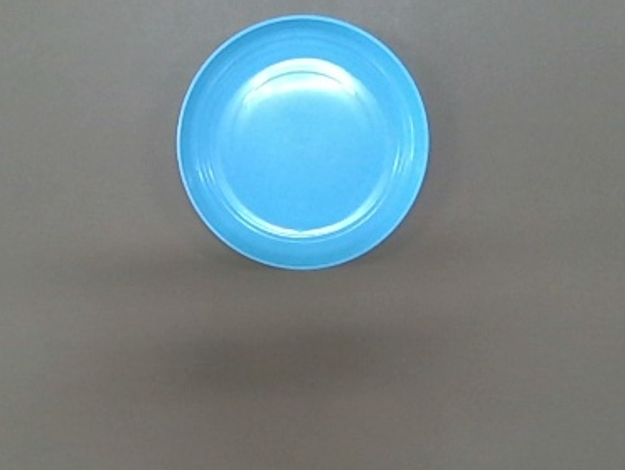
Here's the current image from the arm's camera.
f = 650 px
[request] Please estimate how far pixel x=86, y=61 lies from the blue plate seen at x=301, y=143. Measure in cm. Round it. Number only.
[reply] 19
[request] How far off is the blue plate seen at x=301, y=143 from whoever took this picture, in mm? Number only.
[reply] 529
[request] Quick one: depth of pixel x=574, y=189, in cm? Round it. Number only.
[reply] 55
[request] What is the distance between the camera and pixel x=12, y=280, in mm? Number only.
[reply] 545
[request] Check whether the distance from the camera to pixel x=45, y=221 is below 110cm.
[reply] Yes
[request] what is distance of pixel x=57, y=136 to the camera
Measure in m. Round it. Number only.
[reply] 0.52
